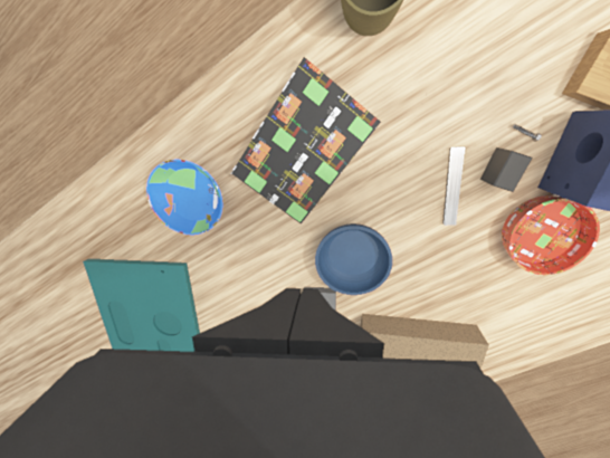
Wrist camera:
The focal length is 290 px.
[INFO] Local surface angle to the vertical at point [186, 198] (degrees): 90 deg
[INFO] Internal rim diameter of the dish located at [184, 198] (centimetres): 10.5 centimetres
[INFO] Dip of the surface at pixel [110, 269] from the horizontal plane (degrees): 0 deg
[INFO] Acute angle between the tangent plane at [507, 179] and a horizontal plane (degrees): 0 deg
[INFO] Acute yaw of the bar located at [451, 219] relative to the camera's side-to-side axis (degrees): 85 deg
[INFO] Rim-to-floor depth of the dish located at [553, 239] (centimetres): 2.6 centimetres
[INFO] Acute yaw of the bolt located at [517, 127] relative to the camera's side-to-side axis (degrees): 22 deg
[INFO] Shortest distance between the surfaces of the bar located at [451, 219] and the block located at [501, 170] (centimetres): 2.6 centimetres
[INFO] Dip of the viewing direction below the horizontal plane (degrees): 67 deg
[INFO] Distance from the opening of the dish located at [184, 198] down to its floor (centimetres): 1.9 centimetres
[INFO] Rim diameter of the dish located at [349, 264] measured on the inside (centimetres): 10.2 centimetres
